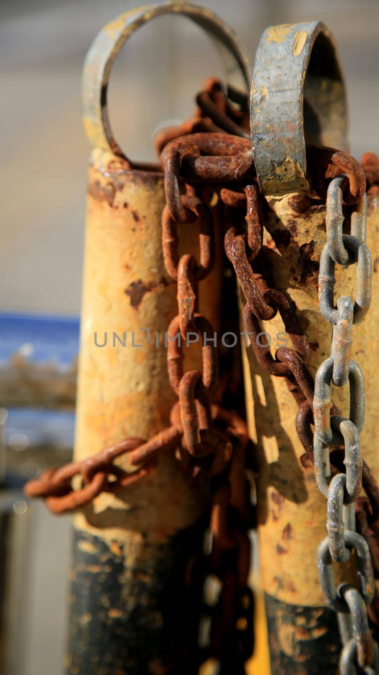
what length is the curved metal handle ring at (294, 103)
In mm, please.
77
